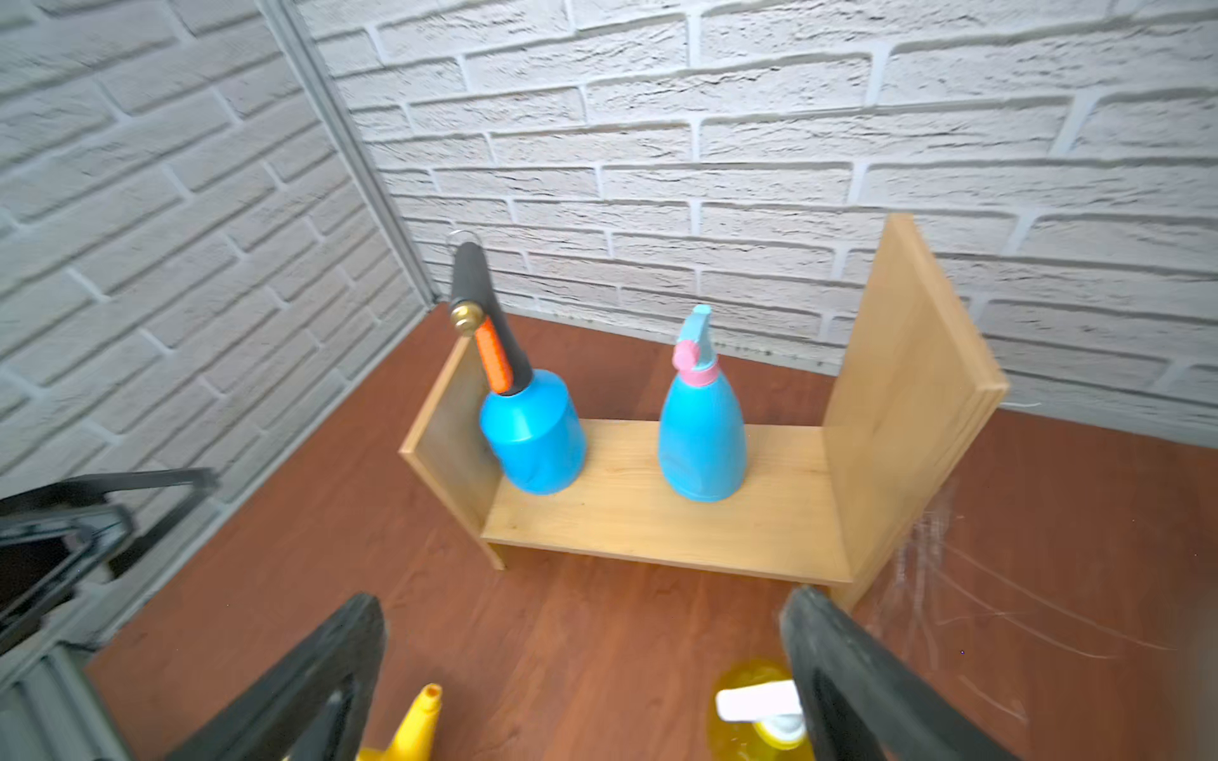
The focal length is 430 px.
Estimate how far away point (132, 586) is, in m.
0.616
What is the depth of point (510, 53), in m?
0.510
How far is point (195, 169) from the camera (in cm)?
59.0
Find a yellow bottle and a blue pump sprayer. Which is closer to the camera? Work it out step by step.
Yellow bottle: pixel (416, 733), depth ≈ 33.6 cm
Blue pump sprayer: pixel (704, 453), depth ≈ 38.5 cm
Depths: 33.6 < 38.5
Answer: yellow bottle
